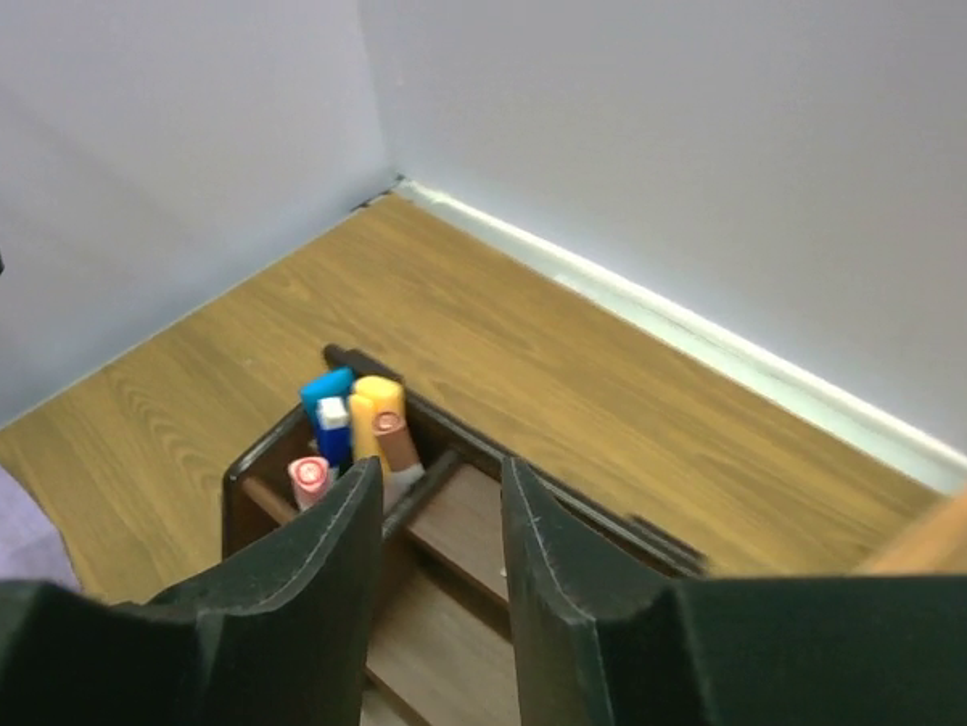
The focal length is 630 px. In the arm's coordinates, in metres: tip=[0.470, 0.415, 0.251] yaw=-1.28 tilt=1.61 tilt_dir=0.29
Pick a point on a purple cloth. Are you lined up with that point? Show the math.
Purple cloth: at (2, 538)
Spot straight below the gripper: (486, 679)
Gap right in the picture ≈ -0.319 m
Gap up in the picture ≈ 0.120 m
Picture right, in the arm's axes = (cos(yaw), sin(yaw)) = (cos(-1.28), sin(-1.28)) = (0.287, -0.958)
Picture up, in the arm's axes = (-sin(yaw), cos(yaw)) = (0.958, 0.287)
Move = gap right × picture right + gap up × picture up = -0.319 × (0.287, -0.958) + 0.120 × (0.958, 0.287) = (0.023, 0.340) m
Goal = tip + move = (0.470, 0.415) + (0.023, 0.340) = (0.493, 0.755) m
Length of the move = √(0.023² + 0.340²) = 0.341 m
Lined up (within 0.02 m)? 0.341 ≥ 0.02, so no
